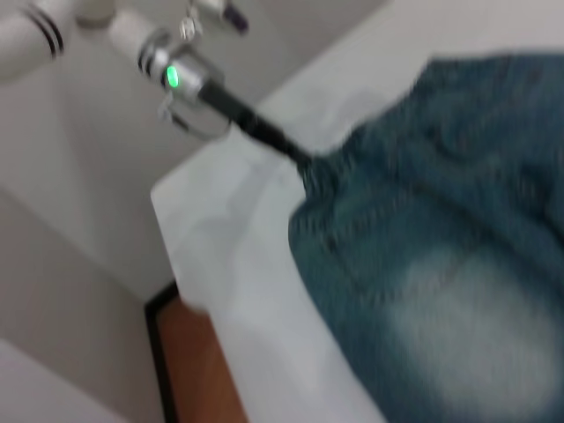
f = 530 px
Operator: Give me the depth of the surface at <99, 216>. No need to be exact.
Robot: I'd say 1.6 meters.
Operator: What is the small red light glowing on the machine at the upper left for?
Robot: The small glowing light is green, not red, and the photo doesn't show what it is for.
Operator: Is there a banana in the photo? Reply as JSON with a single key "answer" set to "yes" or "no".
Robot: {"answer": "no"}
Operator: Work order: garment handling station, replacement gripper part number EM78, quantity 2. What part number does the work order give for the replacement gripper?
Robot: The work order gives the replacement gripper's part number as EM78.
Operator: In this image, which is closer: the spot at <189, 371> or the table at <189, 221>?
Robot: The table is closer.
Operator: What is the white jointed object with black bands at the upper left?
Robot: It is a robot arm.
